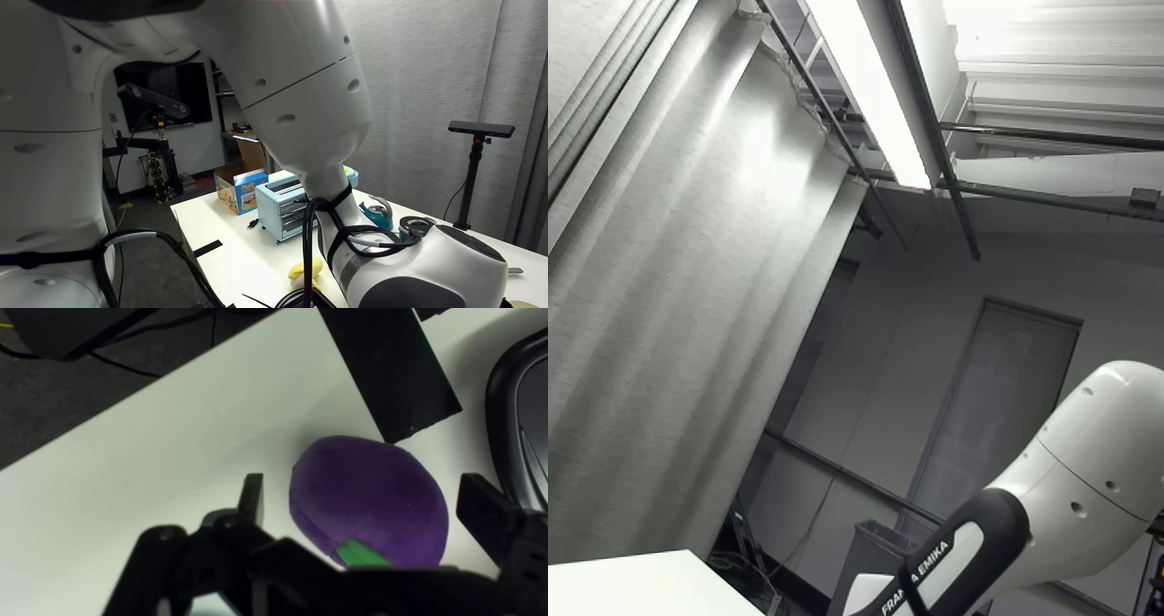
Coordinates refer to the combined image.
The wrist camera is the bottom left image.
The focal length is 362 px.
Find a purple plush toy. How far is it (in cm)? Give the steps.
Pixel: (369, 497)
Opposite edges: (288, 501), (444, 501)
Apparent size = 444 - 288 = 156 px
Actual size ≈ 7.7 cm
Depth = focal length * actual size / apparent size = 362 * 7.7 / 156 = 17.9 cm
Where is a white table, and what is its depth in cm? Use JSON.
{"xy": [209, 428], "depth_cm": 22.8}
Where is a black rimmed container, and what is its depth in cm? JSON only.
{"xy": [503, 409], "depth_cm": 19.2}
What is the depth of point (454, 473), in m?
0.225
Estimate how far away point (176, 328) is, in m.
1.046
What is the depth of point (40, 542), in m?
0.240
